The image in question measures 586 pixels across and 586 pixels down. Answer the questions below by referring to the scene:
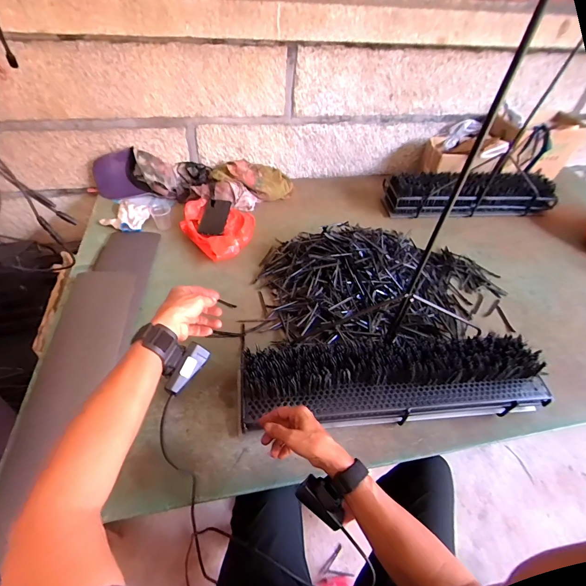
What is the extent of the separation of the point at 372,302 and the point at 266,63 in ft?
2.571

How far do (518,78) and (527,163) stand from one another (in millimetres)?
299

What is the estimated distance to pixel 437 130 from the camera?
3.913ft

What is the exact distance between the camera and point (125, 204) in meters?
1.048

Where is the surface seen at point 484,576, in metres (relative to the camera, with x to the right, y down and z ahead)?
(0.556, 0.824, 0.954)

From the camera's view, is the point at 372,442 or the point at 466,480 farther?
the point at 466,480

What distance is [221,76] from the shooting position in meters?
1.002

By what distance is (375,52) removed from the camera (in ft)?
3.325

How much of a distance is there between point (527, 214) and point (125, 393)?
140.0 cm

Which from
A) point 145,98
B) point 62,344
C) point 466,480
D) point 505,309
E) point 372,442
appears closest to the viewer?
point 372,442

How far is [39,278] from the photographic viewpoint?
1.017 m

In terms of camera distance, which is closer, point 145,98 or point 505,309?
point 505,309

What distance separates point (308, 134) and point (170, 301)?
94.0cm

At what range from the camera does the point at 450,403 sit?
0.626 meters

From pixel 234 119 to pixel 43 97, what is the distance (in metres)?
0.559

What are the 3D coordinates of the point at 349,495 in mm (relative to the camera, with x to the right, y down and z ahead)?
(75, 271, 441)

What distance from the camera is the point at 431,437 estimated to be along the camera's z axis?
64.1cm

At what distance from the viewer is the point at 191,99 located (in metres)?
1.032

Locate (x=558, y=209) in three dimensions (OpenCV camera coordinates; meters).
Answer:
(0.957, -0.300, 1.199)

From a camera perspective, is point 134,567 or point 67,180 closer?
point 134,567

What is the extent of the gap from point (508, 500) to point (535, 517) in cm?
8.3

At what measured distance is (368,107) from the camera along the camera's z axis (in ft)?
3.689

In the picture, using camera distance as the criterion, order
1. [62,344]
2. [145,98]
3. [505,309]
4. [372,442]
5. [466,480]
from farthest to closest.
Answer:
1. [466,480]
2. [145,98]
3. [505,309]
4. [62,344]
5. [372,442]
